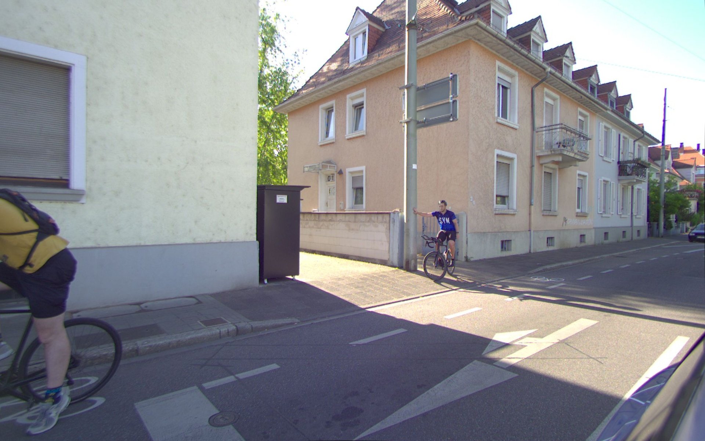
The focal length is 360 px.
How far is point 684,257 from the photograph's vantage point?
14.6 m

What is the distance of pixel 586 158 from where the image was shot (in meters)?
19.3

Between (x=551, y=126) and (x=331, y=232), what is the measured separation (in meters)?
10.2

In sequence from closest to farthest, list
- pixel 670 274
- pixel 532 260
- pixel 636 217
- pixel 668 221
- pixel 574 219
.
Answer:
pixel 670 274, pixel 532 260, pixel 574 219, pixel 636 217, pixel 668 221

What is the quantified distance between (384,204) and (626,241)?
1637cm

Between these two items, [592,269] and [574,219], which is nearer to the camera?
[592,269]

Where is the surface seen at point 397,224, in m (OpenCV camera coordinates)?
(1.36, 0.21, 9.91)

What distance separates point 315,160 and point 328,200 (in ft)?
7.01

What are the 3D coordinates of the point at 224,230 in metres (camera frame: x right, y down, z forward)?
(-2.31, 0.25, 6.81)

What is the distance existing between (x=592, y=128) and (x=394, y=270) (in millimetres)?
17101

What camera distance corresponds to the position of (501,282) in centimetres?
871

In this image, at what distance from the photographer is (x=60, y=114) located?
5.37 meters

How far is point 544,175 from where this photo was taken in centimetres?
1581

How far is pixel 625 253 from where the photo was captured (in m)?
16.3

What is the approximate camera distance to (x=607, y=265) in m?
11.9

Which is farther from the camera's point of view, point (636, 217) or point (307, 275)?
point (636, 217)

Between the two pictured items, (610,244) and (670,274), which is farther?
(610,244)

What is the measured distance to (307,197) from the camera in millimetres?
19481

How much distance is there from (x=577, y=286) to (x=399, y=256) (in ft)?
13.7

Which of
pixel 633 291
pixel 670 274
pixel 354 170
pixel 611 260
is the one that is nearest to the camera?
pixel 633 291

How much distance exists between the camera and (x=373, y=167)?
15583 mm

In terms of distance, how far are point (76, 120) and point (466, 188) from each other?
414 inches

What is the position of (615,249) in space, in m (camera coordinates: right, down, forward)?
(12.30, 1.46, 16.75)
